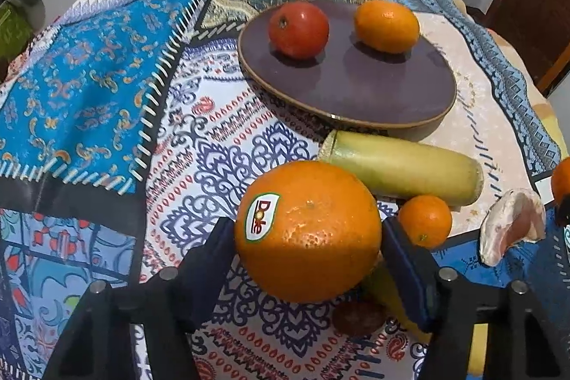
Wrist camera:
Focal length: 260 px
Question: The orange located at column 307, row 225 less wide than 9 cm? Answer yes or no.
Answer: yes

Question: Between the red fruit located at column 298, row 28 and the round purple plate located at column 352, row 82, what's the distance? (Unit: cm) A rough figure will do. Digits only.
Answer: 6

